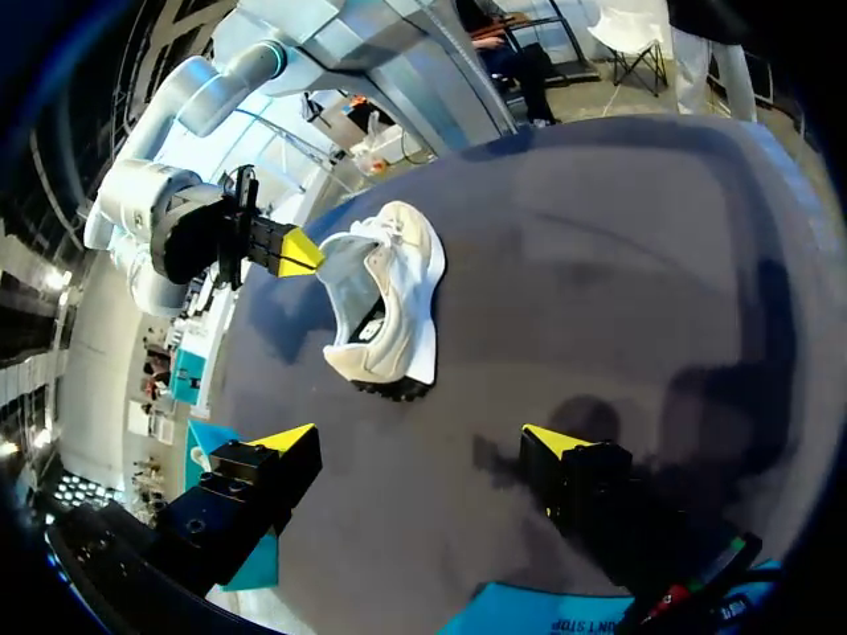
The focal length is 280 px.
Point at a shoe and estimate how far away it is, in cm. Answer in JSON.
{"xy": [380, 271], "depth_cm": 28.9}
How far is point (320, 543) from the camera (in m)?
0.325
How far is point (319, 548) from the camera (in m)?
0.323
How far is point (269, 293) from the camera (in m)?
0.736
